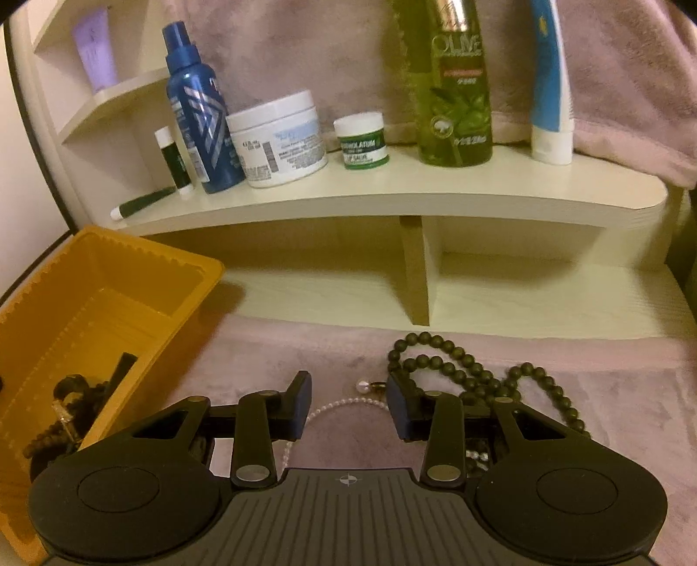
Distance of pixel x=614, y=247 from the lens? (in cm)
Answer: 21.0cm
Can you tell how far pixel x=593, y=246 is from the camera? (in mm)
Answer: 220mm
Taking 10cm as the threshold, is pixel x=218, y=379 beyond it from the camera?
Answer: yes
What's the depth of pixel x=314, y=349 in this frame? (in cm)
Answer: 22.5cm
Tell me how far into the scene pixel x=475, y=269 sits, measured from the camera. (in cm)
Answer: 25.8cm
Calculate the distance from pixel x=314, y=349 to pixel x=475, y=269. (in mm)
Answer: 146mm
